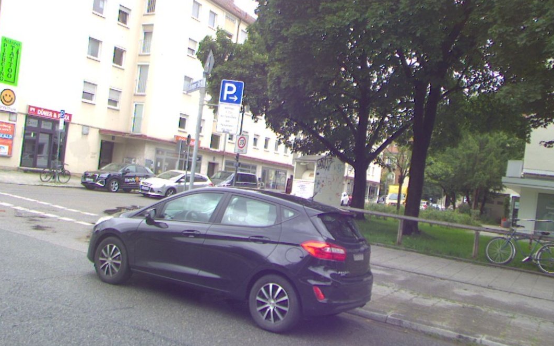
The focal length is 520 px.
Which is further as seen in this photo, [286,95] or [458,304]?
[286,95]

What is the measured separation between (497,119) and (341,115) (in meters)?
9.21

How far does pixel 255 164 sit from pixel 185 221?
137 feet

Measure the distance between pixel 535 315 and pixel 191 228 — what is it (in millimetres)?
5379

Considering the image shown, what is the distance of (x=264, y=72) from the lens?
63.9 feet

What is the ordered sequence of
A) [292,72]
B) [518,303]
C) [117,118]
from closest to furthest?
[518,303]
[292,72]
[117,118]

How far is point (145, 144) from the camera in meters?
35.4

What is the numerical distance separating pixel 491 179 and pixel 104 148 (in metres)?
28.2

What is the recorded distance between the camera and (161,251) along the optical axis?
630 cm

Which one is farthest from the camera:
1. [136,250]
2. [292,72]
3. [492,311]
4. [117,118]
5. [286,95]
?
[117,118]

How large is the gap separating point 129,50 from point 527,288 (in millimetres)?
31715

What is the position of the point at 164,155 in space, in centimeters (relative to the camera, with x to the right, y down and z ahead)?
(-809, -119, 3711)

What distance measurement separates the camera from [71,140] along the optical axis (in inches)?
1269

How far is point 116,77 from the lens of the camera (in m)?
34.9

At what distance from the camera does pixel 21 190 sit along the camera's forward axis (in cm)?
1919

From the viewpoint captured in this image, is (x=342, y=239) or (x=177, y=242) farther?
(x=177, y=242)

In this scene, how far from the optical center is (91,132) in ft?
110

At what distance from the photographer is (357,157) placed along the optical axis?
20.9 m

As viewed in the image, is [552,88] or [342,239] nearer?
[342,239]

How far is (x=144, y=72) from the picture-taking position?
36.4 m

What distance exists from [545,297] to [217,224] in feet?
20.7

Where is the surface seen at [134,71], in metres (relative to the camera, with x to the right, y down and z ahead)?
(-10.01, -6.88, 36.29)

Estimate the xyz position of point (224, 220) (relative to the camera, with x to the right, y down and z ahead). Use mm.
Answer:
(-625, 543, 6060)
